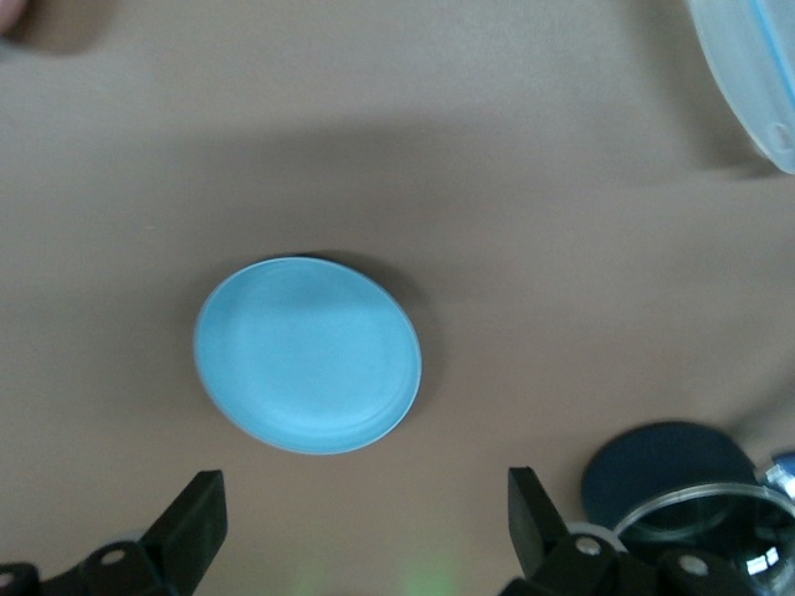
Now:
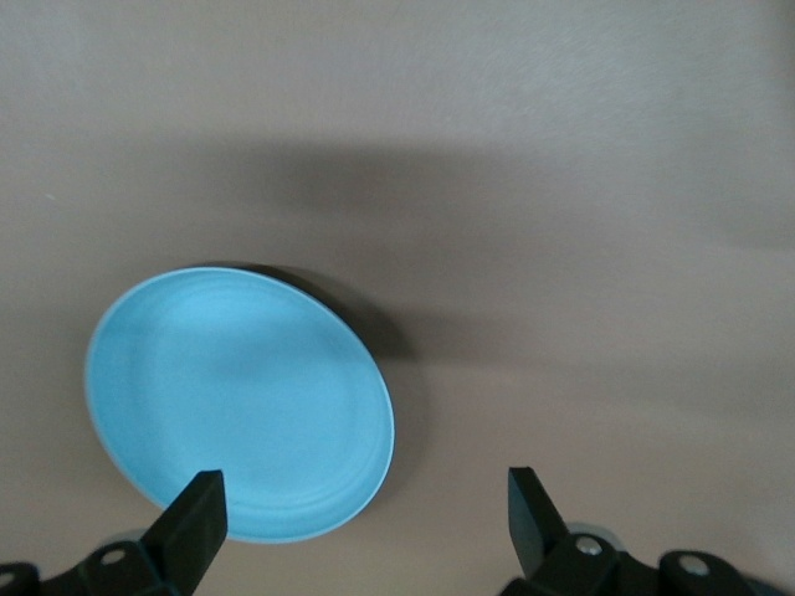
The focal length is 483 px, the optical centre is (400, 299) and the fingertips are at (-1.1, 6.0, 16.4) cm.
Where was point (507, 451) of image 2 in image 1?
[504, 359]
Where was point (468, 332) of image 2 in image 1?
[462, 273]
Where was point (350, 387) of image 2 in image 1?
[383, 330]
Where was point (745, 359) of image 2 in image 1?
[658, 266]
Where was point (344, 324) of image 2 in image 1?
[373, 282]
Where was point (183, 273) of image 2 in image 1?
[251, 268]
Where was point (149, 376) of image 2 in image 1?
[236, 345]
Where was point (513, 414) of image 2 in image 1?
[504, 330]
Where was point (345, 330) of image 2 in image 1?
[375, 287]
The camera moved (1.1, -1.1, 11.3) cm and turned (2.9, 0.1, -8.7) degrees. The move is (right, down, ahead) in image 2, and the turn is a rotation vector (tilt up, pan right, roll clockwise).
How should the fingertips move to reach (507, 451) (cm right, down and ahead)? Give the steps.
Match in image 1: (504, 359)
Lens distortion: small
With the camera's turn undone = (504, 359) rotated by (-2.9, -0.1, 8.7) degrees = (492, 399)
Parallax in y = 399 − 451 = -52 px
Pixels from centre = 399 − 299 = 100 px
Depth = (focal length × move down − pixels from centre × move ahead) ÷ parallax = (483 × (-1.1) − 100 × 11.3) ÷ (-52) = (-531.3 − 1130) ÷ (-52) = -1661.3 ÷ (-52) = 31.9 cm
Right of the camera = (x − centre x) × depth ÷ focal length = (507 − 400) × 31.9 ÷ 483 = 7.1 cm
Down from the camera = (y − centre y) × depth ÷ focal length = (451 − 299) × 31.9 ÷ 483 = 10.0 cm
From the fingertips = (right, down, depth) − fingertips = (7.1, 10.0, 31.9) − (-1.1, 6.0, 16.4) = (8.2, 4.0, 15.5) cm
Between the fingers? no
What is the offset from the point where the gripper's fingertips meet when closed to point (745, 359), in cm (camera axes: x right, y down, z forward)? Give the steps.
Match in image 1: (658, 266)
Lens distortion: small
With the camera's turn undone = (658, 266) rotated by (-2.9, -0.1, 8.7) degrees = (657, 330)
Parallax in x = 657 − 745 = -88 px
Pixels from centre = 657 − 400 = 257 px
Depth = (focal length × move right − pixels from centre × move ahead) ÷ parallax = (483 × 1.1 − 257 × 11.3) ÷ (-88) = (531.3 − 2904.1) ÷ (-88) = -2372.8 ÷ (-88) = 27.0 cm
Right of the camera ≈ 19.6 cm
Down from the camera ≈ 3.4 cm
From the fingertips = (right, down, depth) − fingertips = (19.6, 3.4, 27.0) − (-1.1, 6.0, 16.4) = (20.7, -2.6, 10.6) cm
Between the fingers? no
